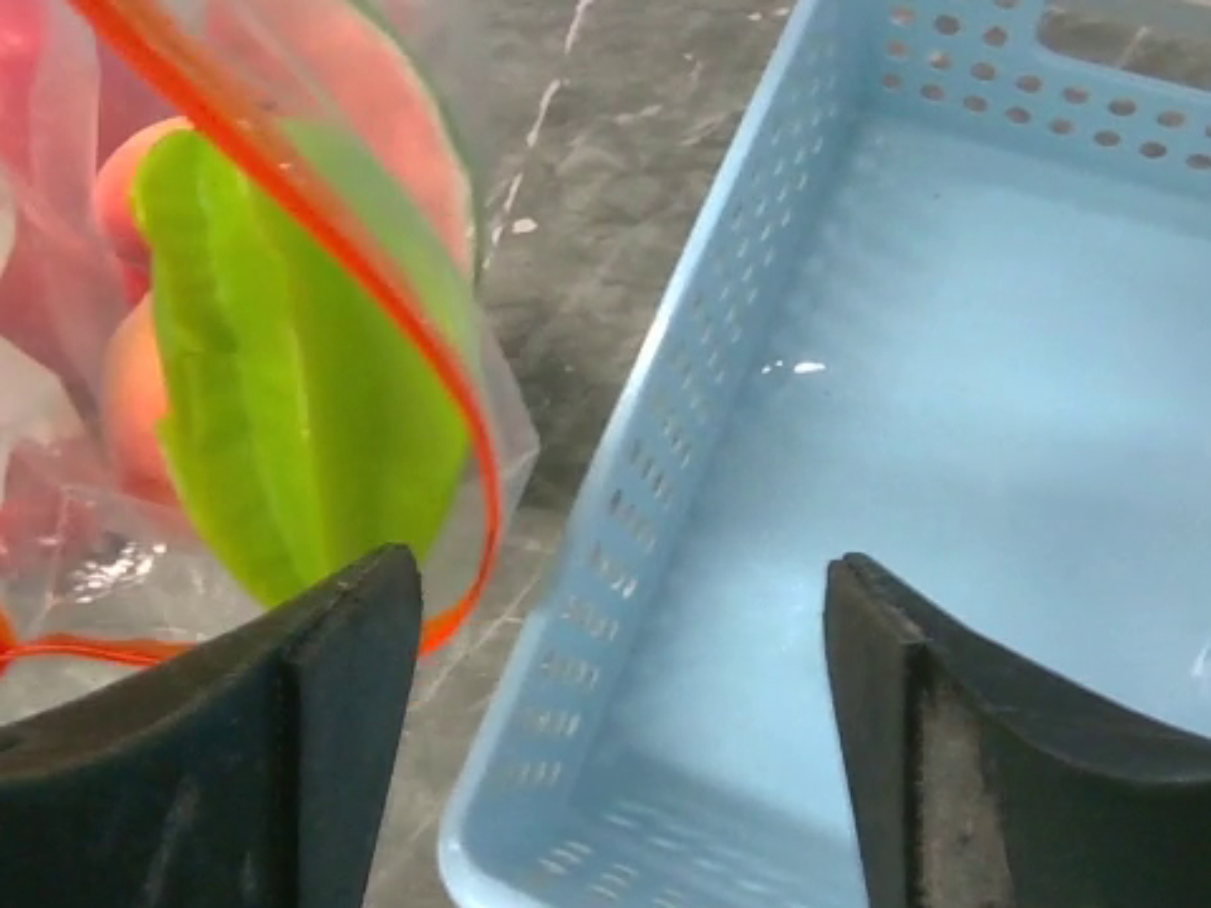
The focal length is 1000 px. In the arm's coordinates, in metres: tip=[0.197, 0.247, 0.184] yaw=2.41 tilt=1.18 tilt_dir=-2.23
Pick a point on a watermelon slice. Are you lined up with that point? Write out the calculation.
Watermelon slice: at (341, 56)
Going straight down, the gripper lands at: (735, 663)
Error right in the image ≈ -0.082 m
Error up in the image ≈ 0.133 m
Image right, in the arm's axes = (cos(yaw), sin(yaw)) = (cos(2.41), sin(2.41)) = (-0.744, 0.668)
Image up, in the arm's axes = (-sin(yaw), cos(yaw)) = (-0.668, -0.744)
Move = error right × image right + error up × image up = -0.082 × (-0.744, 0.668) + 0.133 × (-0.668, -0.744) = (-0.028, -0.154) m
Goal = tip + move = (0.197, 0.247) + (-0.028, -0.154) = (0.169, 0.093) m
Length of the move = √((-0.028)² + (-0.154)²) = 0.157 m
Lined up (within 0.02 m)? 0.157 ≥ 0.02, so no
